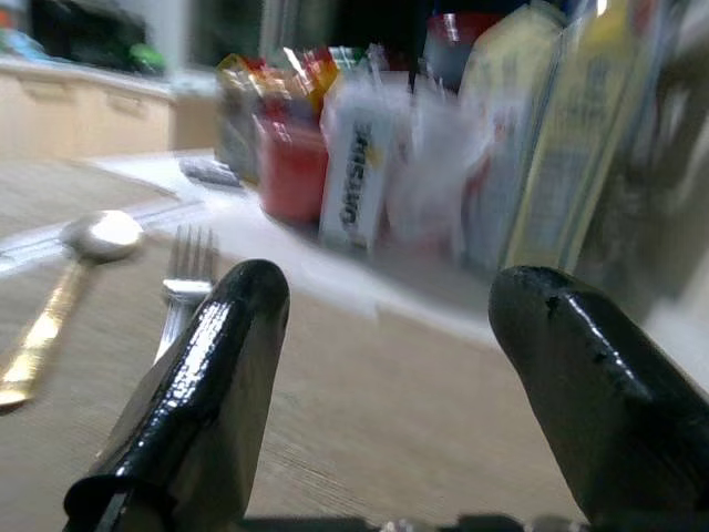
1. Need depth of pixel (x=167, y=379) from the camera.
6.1 centimetres.
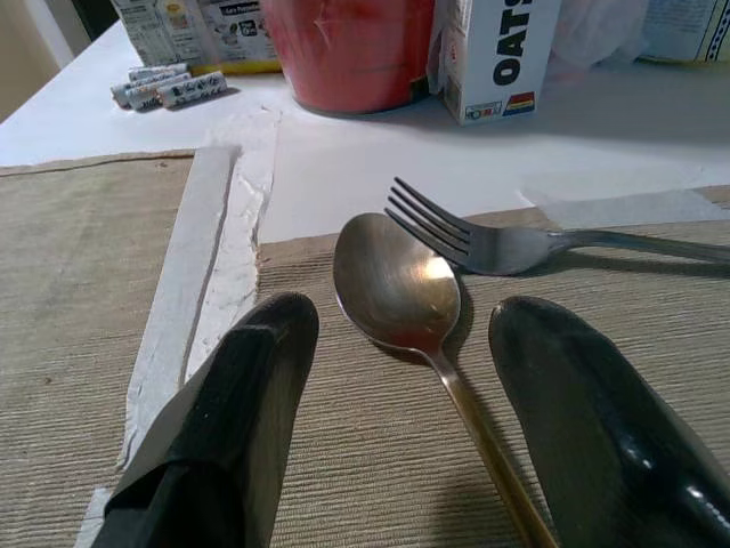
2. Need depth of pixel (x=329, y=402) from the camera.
13.6 centimetres.
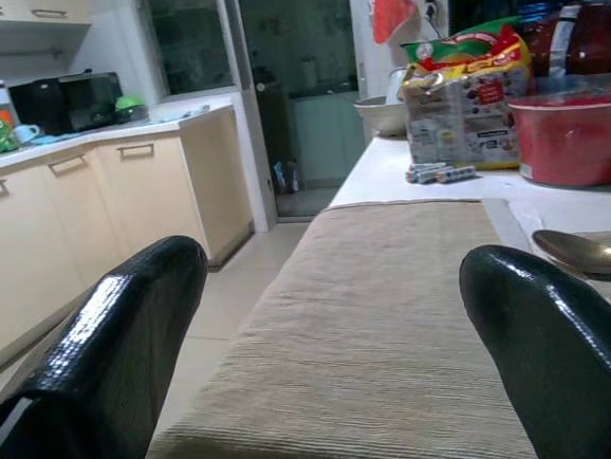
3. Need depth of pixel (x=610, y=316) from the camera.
6.6 centimetres.
